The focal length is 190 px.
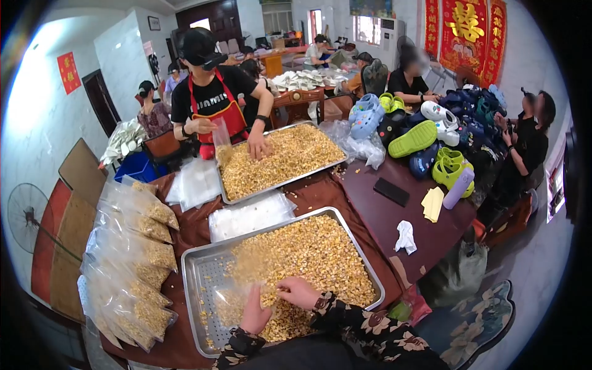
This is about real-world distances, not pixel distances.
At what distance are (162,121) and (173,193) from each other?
1231mm

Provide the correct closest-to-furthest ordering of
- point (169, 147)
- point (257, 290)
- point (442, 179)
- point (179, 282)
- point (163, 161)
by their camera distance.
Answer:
point (257, 290) → point (179, 282) → point (442, 179) → point (169, 147) → point (163, 161)

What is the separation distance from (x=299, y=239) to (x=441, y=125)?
98.5cm

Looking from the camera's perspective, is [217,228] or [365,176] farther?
[365,176]

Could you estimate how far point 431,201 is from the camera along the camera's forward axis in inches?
26.36

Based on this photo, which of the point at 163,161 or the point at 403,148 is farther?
the point at 163,161

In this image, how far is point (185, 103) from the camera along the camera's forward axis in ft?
2.52

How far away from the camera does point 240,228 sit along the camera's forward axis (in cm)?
66.4

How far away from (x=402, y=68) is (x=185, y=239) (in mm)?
2185

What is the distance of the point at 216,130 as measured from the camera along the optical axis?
2.323 feet

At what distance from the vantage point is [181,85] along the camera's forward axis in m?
0.73

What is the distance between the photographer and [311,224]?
0.64 m

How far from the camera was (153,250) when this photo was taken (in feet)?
1.72

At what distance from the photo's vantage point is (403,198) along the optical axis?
711 mm

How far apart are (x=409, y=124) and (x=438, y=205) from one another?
522mm

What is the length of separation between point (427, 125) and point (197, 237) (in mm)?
1141

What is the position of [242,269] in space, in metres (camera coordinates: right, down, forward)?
(-0.153, 0.309, 0.562)

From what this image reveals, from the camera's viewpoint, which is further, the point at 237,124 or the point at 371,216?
the point at 237,124

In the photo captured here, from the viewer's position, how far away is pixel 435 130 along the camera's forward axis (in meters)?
0.70

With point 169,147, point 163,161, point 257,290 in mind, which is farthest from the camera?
point 163,161

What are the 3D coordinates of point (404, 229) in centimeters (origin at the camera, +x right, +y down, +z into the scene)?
(43.6, 19.9, 60.0)

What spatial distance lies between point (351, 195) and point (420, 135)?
18.44 inches

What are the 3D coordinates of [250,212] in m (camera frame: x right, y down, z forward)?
(-0.149, 0.140, 0.726)
